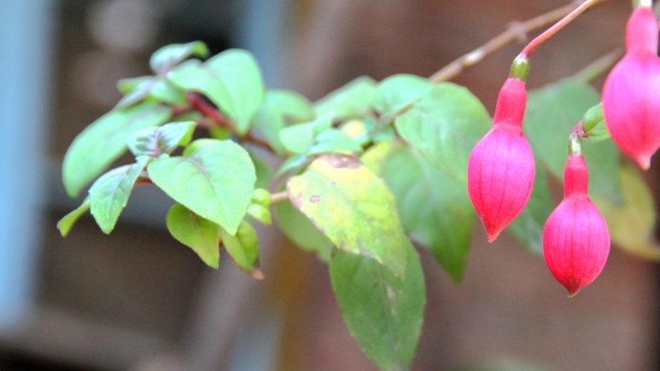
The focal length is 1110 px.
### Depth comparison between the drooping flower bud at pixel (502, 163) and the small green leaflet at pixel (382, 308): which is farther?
small green leaflet

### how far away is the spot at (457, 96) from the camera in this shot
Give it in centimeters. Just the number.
28.9

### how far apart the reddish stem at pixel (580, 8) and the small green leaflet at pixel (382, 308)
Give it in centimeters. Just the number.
8.5

